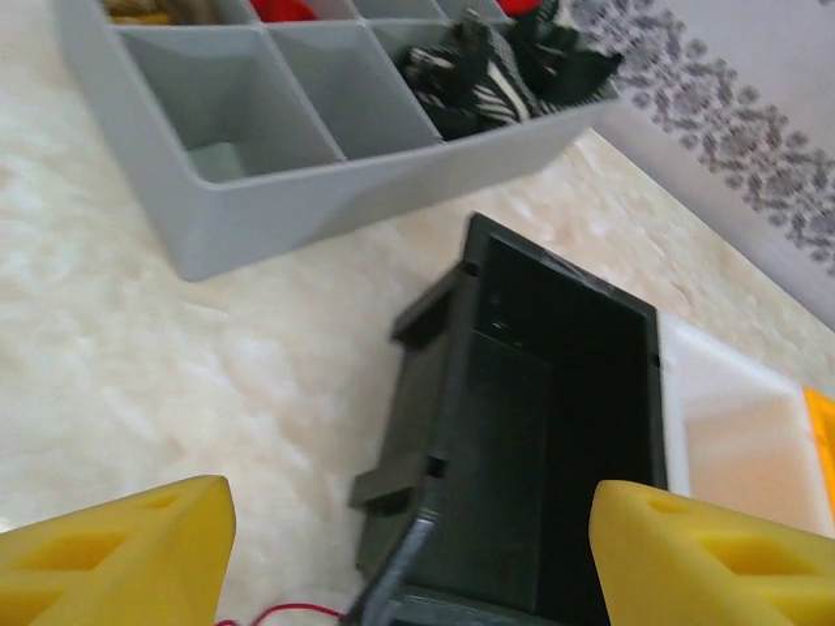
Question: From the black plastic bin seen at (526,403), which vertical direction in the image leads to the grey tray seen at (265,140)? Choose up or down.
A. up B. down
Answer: A

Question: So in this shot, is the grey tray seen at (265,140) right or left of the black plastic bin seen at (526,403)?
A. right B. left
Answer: B

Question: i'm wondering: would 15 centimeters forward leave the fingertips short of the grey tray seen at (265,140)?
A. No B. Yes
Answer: B

